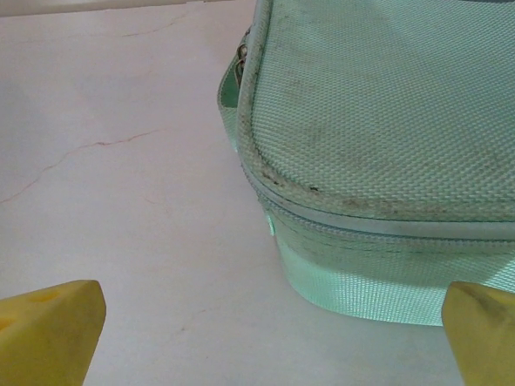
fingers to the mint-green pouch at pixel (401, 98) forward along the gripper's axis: 4.3 centimeters.
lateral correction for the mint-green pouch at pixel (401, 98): Right.
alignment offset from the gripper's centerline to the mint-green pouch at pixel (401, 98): Right by 4.2 centimeters; up by 4.5 centimeters.
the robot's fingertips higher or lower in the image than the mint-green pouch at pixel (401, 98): Lower.
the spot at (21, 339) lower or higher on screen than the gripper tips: Lower.
